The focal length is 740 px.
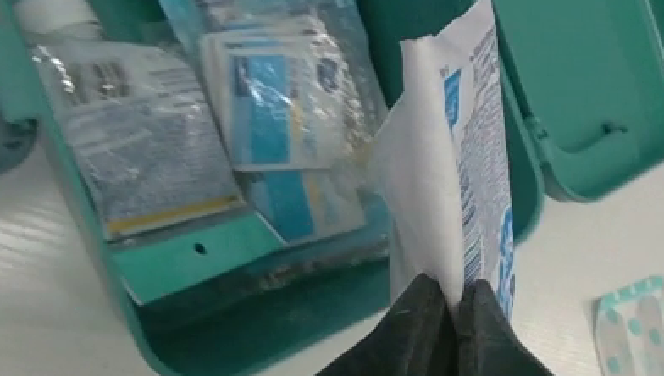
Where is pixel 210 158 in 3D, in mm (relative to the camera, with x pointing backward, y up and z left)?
(-301, 11, 45)

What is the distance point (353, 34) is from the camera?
335 millimetres

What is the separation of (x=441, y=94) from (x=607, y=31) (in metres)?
0.293

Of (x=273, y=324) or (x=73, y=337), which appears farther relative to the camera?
(x=73, y=337)

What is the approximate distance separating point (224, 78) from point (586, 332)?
0.265 metres

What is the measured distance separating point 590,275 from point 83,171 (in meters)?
0.299

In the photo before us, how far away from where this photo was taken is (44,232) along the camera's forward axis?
341 mm

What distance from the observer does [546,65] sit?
346 millimetres

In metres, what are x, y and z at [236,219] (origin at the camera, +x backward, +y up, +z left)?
(-0.309, -0.013, 0.037)

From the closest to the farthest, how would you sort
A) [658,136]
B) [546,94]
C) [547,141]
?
[547,141], [546,94], [658,136]

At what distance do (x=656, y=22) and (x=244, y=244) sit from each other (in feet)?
0.834

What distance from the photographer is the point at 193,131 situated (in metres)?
0.296

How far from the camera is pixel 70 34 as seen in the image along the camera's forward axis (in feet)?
1.027

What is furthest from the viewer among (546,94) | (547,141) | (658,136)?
(658,136)

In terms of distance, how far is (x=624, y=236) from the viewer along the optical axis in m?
0.447

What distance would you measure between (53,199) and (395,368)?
0.917ft

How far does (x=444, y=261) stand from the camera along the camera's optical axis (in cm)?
12.9

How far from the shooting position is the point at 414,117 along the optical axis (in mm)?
125

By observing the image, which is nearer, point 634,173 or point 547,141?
point 547,141

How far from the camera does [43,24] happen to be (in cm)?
31.1

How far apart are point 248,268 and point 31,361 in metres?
0.095

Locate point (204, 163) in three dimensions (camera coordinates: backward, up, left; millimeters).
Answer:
(-297, 9, 47)
